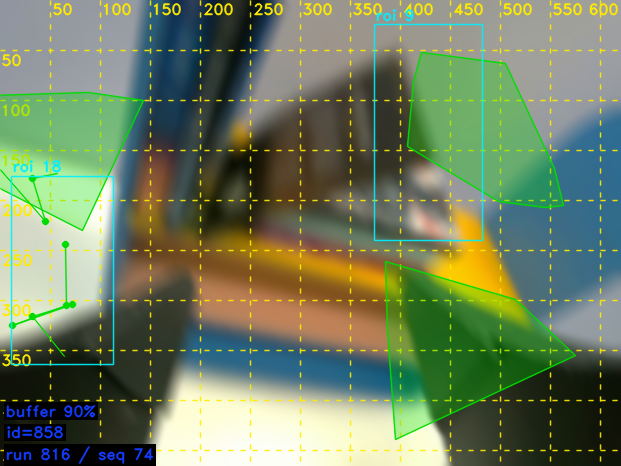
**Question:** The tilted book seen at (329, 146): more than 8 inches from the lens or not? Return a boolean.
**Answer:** True

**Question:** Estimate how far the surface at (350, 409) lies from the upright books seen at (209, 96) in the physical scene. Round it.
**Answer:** 21 inches.

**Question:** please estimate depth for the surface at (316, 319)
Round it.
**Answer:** 20 inches.

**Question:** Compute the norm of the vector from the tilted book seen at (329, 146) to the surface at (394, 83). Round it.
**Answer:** 3 inches.

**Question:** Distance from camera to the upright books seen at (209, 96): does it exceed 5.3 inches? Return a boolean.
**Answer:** True

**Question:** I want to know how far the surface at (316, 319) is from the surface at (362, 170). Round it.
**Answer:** 11 inches.

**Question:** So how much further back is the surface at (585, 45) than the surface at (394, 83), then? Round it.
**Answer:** 10 inches.

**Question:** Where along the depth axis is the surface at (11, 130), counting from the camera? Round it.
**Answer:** 24 inches.

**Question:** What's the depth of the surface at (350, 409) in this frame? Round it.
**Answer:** 24 inches.

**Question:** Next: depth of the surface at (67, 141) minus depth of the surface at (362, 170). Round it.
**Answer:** 14 inches.

